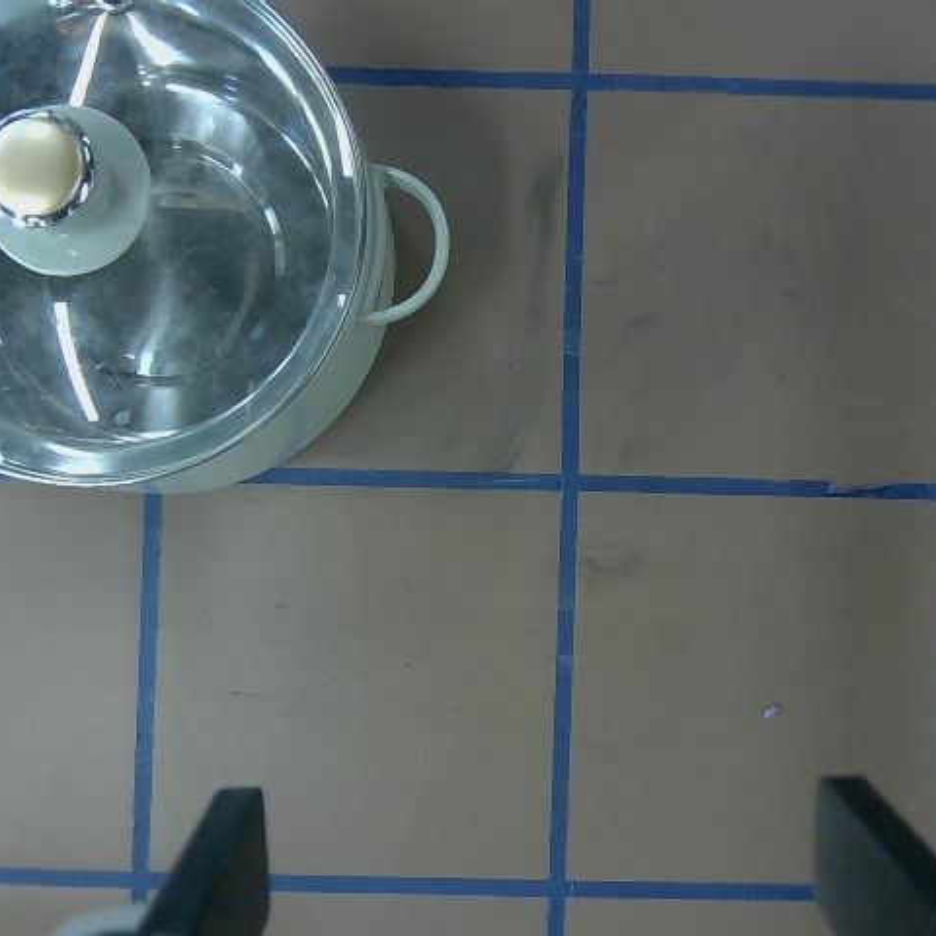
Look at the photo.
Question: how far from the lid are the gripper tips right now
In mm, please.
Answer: That's about 291 millimeters.

